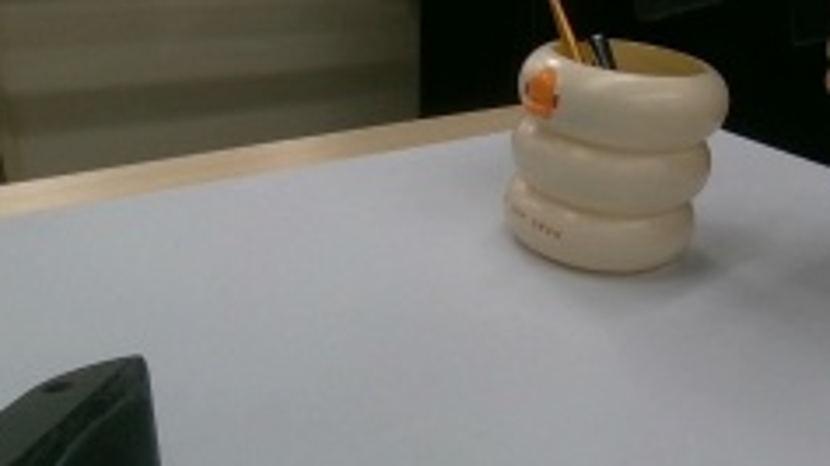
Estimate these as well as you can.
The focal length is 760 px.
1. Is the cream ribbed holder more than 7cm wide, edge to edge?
Yep
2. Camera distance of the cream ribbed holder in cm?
34.2cm
